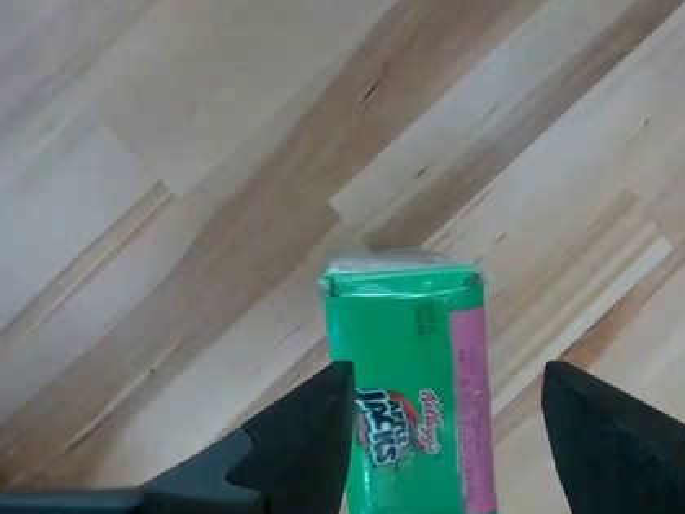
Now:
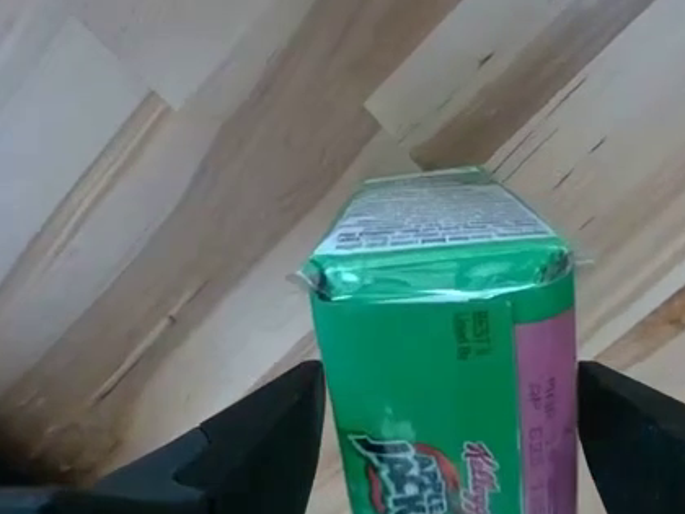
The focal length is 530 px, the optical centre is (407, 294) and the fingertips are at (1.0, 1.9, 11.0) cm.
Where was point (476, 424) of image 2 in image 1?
[428, 378]
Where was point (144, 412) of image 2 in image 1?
[113, 461]
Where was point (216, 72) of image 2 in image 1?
[215, 170]
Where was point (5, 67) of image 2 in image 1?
[37, 160]
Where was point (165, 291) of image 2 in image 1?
[149, 346]
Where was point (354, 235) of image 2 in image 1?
[348, 266]
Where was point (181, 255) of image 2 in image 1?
[167, 315]
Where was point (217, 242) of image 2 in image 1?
[199, 306]
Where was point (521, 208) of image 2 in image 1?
[451, 260]
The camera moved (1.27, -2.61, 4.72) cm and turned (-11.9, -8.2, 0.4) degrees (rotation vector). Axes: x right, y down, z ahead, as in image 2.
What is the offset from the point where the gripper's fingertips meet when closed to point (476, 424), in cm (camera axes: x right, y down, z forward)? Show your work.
In image 1: (428, 378)
Lens distortion: small
Without the rotation = (428, 378) rotated by (11.9, 8.2, -0.4) degrees = (505, 267)
Parallax in y = 267 - 424 = -157 px
Pixels from centre = 267 - 294 = -27 px
Depth = (focal length * move down - pixels from centre * move ahead) / parallax = (530 * (-2.61) - (-27) * 4.72) / (-157) = (-1383.3 - (-127.44)) / (-157) = -1255.86 / (-157) = 8.0 cm
Right of the camera = (x - centre x) * depth / focal length = (476 - 407) * 8.0 / 530 = 1.0 cm
Down from the camera = (y - centre y) * depth / focal length = (424 - 294) * 8.0 / 530 = 2.0 cm
From the fingertips = (right, down, depth) - fingertips = (1.0, 2.0, 8.0) - (1.0, 1.9, 11.0) = (0.0, 0.1, -3.0) cm
Between the fingers? maybe
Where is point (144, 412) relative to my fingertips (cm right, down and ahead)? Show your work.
In image 1: (113, 461)
Lens distortion: small
Without the rotation = (113, 461) rotated by (11.9, 8.2, -0.4) degrees = (216, 341)
Parallax in x = 216 - 144 = 72 px
Pixels from centre = 216 - 407 = -191 px
Depth = (focal length * move right - pixels from centre * move ahead) / parallax = (530 * 1.27 - (-191) * 4.72) / 72 = (673.1 - (-901.52)) / 72 = 1574.62 / 72 = 21.9 cm
Right of the camera = (x - centre x) * depth / focal length = (144 - 407) * 21.9 / 530 = -10.9 cm
Down from the camera = (y - centre y) * depth / focal length = (412 - 294) * 21.9 / 530 = 4.9 cm
From the fingertips = (right, down, depth) - fingertips = (-10.9, 4.9, 21.9) - (1.0, 1.9, 11.0) = (-11.9, 3.0, 10.9) cm
Between the fingers? no
